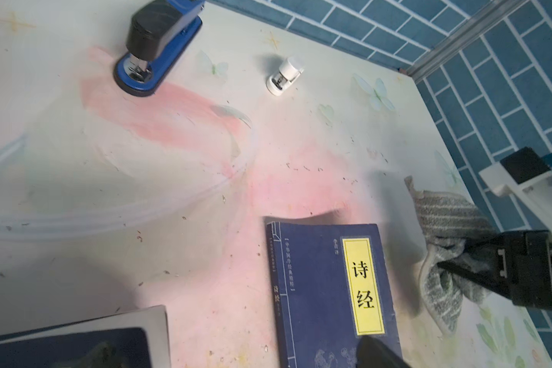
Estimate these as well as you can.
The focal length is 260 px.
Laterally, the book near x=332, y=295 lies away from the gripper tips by nine centimetres to the right.
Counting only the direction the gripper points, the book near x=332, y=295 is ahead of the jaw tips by thirteen centimetres.
